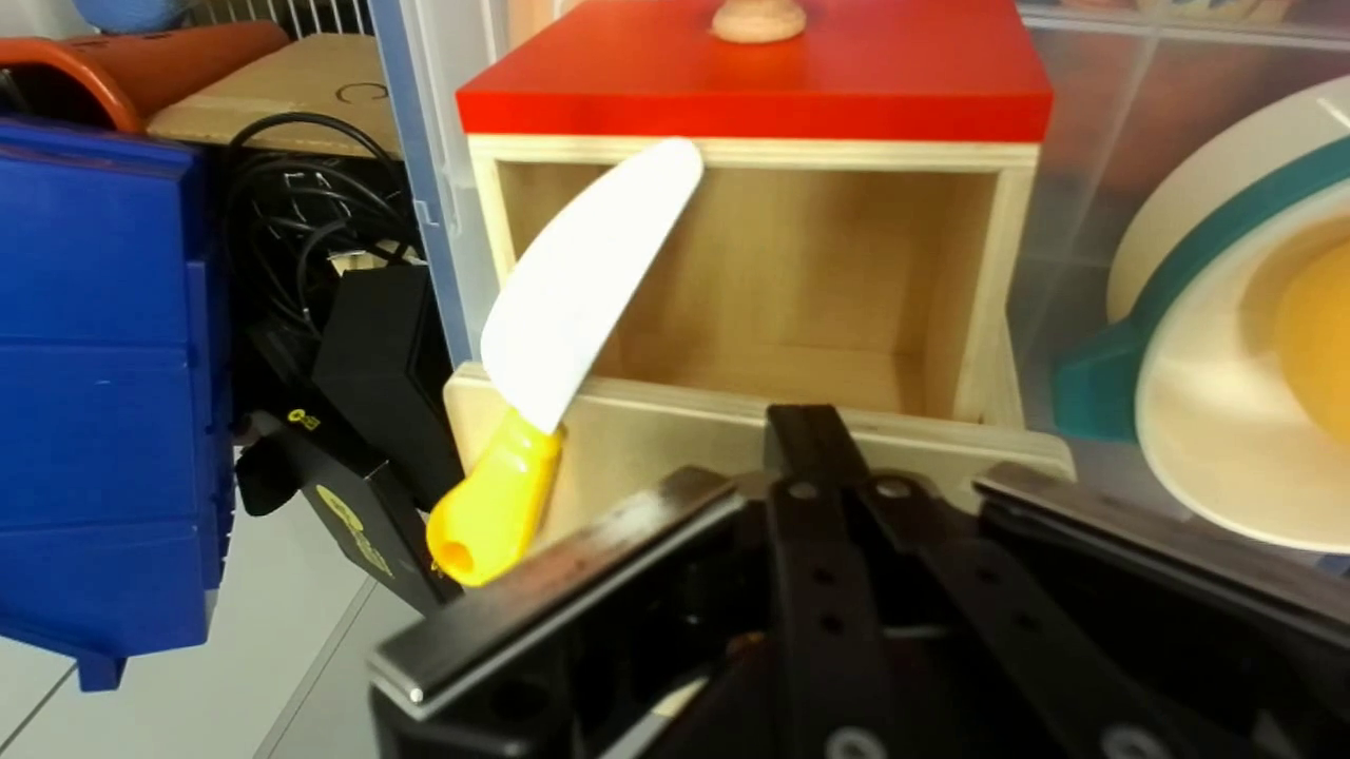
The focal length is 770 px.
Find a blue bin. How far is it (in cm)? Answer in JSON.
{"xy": [96, 401], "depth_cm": 44.4}
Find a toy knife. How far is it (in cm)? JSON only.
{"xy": [591, 286], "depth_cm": 15.9}
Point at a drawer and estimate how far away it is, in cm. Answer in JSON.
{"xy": [797, 286], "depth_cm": 26.3}
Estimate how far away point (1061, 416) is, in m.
0.22
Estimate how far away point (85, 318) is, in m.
0.42
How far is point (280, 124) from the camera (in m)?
0.45
